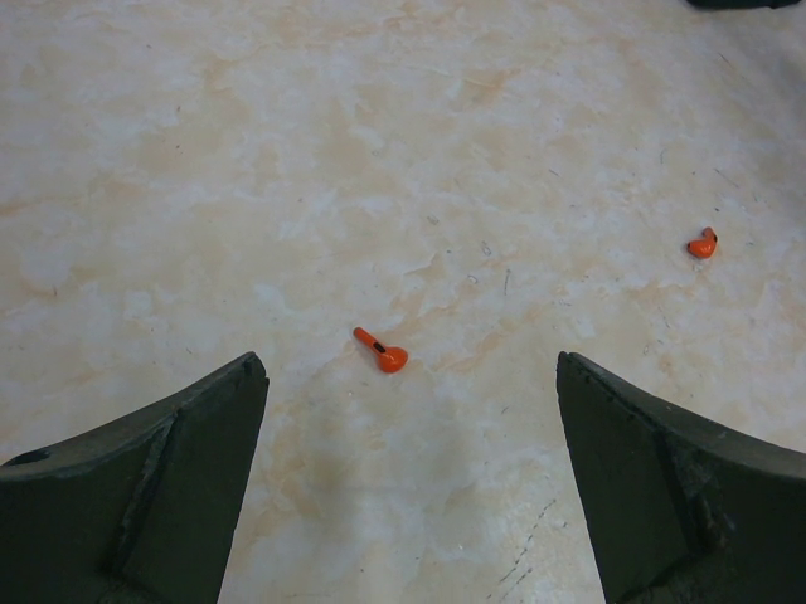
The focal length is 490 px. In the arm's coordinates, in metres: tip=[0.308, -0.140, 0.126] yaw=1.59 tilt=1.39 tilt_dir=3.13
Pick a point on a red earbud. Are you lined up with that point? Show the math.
Red earbud: at (382, 351)
Where the gripper would land, going straight down: (374, 450)
Offset right in the picture ≈ 0.001 m
Offset up in the picture ≈ 0.048 m
Picture right, in the arm's axes = (cos(yaw), sin(yaw)) = (cos(1.59), sin(1.59)) = (-0.019, 1.000)
Picture up, in the arm's axes = (-sin(yaw), cos(yaw)) = (-1.000, -0.019)
Move = offset right × picture right + offset up × picture up = 0.001 × (-0.019, 1.000) + 0.048 × (-1.000, -0.019) = (-0.048, 0.000) m
Target = tip + move = (0.308, -0.140) + (-0.048, 0.000) = (0.260, -0.140) m
Length of the move = √((-0.048)² + 0.000²) = 0.048 m
Lined up (within 0.02 m)? 0.048 ≥ 0.02, so no
